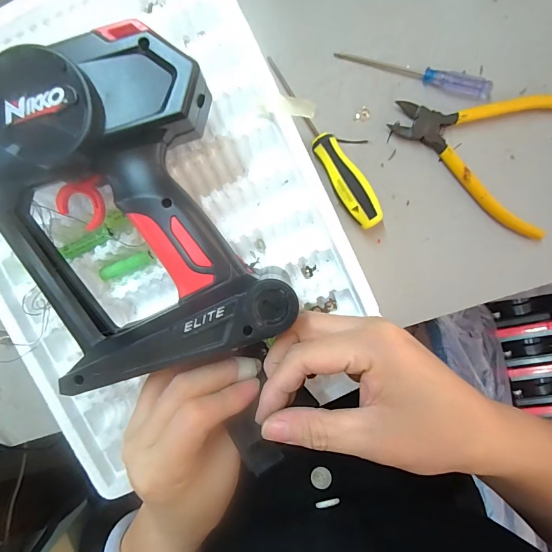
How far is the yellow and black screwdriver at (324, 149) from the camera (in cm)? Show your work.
Opposite edges: (272, 59), (364, 229)
Actual size across the line of sight ≈ 15.2 cm
Size in pixels = sqrt((364 - 272)^2 + (229 - 59)^2) = 193 px
Focal length ≈ 350 px
Distance from the camera = focal length * actual size / size in pixels = 350 * 15.2 / 193 = 27.6 cm
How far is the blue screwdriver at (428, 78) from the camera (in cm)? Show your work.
Opposite edges: (334, 55), (491, 92)
Actual size across the line of sight ≈ 12.7 cm
Size in pixels = sqrt((491 - 334)^2 + (92 - 55)^2) = 161 px
Distance from the camera = focal length * actual size / size in pixels = 350 * 12.7 / 161 = 27.6 cm
